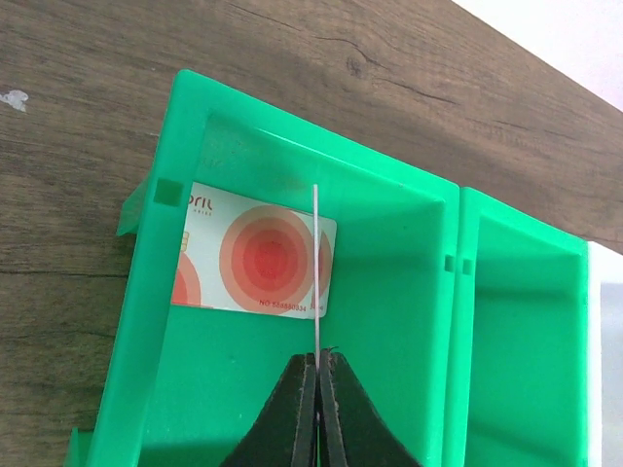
Q: How far into the scene is the surface at (x=565, y=369), counting from the camera (millimetres)?
A: 216 mm
Q: How far into the scene is the surface at (x=351, y=34), counting from the camera (millimetres)?
A: 242 mm
Q: How far into the scene is the surface at (x=195, y=291), counting from the camera (millimetres)?
A: 172 mm
Q: How far into the scene is the surface at (x=74, y=409), counting from the camera (millimetres)?
A: 149 mm
Q: How far into the scene is the surface at (x=315, y=168), counting from the camera (millimetres)?
A: 141 mm
Q: How far into the scene is the surface at (x=248, y=240), counting from the camera (millimetres)?
A: 187 mm
Q: Depth of the surface at (x=46, y=269) from the viewer (millimetres)?
A: 147 mm
Q: How far is the surface at (x=315, y=168) away from the surface at (x=74, y=409) (millimetres)?
A: 133 mm
